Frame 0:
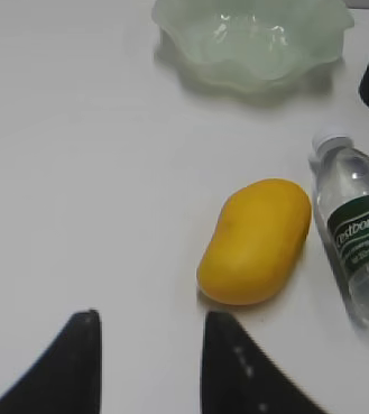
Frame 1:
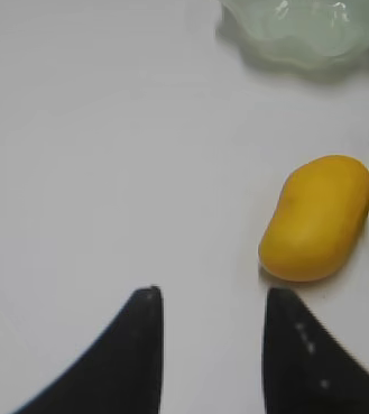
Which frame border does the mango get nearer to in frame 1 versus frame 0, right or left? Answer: right
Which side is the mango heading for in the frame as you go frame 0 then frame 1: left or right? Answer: right
